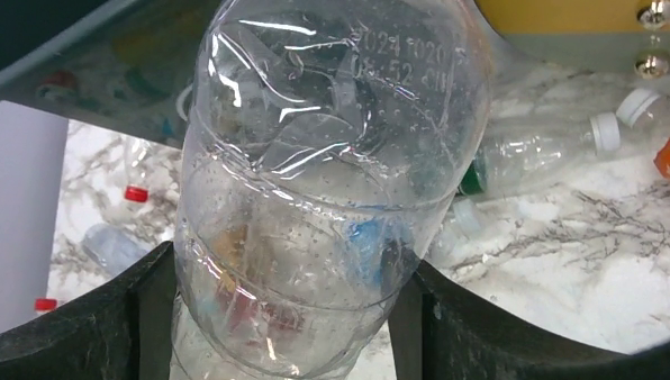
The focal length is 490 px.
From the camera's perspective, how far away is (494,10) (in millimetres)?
361

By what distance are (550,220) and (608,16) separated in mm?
177

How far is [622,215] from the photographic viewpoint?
410 millimetres

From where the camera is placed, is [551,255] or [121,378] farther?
[551,255]

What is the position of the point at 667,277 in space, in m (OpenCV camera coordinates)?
(0.254, 0.067, 0.386)

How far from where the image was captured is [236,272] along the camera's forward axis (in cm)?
11.2

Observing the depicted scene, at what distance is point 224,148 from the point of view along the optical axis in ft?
0.346

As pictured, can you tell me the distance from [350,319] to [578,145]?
1.270 feet

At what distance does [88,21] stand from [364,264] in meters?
0.216

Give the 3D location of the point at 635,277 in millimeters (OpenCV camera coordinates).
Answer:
(236, 69, 396)

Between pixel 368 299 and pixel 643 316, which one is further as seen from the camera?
pixel 643 316

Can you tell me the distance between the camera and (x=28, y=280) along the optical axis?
0.811 m

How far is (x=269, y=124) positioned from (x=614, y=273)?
392mm

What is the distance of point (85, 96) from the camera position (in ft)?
1.054

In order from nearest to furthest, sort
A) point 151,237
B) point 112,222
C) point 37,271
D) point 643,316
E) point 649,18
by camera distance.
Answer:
point 649,18, point 643,316, point 151,237, point 112,222, point 37,271

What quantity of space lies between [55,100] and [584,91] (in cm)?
43.1

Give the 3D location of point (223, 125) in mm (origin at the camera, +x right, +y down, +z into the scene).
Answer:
(-24, -14, 105)

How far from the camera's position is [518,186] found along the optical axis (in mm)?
455

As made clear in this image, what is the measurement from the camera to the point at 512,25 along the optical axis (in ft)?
1.224

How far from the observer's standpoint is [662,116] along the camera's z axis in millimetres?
409

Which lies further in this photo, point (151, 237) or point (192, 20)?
point (151, 237)

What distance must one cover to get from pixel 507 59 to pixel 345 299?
434 mm

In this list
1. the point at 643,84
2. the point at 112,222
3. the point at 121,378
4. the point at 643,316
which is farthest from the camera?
the point at 112,222
